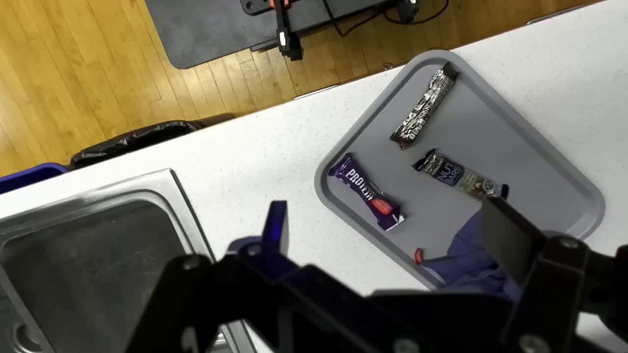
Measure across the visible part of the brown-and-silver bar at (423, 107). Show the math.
Real size ≈ 13.1 cm
Edges: (399, 143), (452, 68)
Size in the image = √((452 − 399)² + (143 − 68)²) = 92 px
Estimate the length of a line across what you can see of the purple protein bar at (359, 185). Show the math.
Real size ≈ 14.2 cm
Edges: (337, 162), (397, 224)
Size in the image = √((397 − 337)² + (224 − 162)²) = 86 px
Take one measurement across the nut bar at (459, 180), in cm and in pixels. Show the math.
Real size ≈ 3.7 cm
Edges: (456, 188), (466, 167)
Size in the image = √((466 − 456)² + (188 − 167)²) = 23 px
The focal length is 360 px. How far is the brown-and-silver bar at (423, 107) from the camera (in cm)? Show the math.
Distance from the camera = focal length × real size ÷ size in the image = 360 × 13.1 ÷ 92 = 51.3 cm
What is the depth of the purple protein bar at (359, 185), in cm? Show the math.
Distance from the camera = focal length × real size ÷ size in the image = 360 × 14.2 ÷ 86 = 59.4 cm
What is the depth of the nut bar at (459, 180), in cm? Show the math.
Distance from the camera = focal length × real size ÷ size in the image = 360 × 3.7 ÷ 23 = 57.9 cm
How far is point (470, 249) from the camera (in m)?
0.59
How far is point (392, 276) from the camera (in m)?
0.65
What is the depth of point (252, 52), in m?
1.36
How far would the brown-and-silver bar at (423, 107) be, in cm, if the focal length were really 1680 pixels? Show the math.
Distance from the camera = focal length × real size ÷ size in the image = 1680 × 13.1 ÷ 92 = 239.2 cm
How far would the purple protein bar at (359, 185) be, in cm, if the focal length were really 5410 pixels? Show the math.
Distance from the camera = focal length × real size ÷ size in the image = 5410 × 14.2 ÷ 86 = 893.3 cm
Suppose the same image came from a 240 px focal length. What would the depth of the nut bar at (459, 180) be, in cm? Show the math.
Distance from the camera = focal length × real size ÷ size in the image = 240 × 3.7 ÷ 23 = 38.6 cm
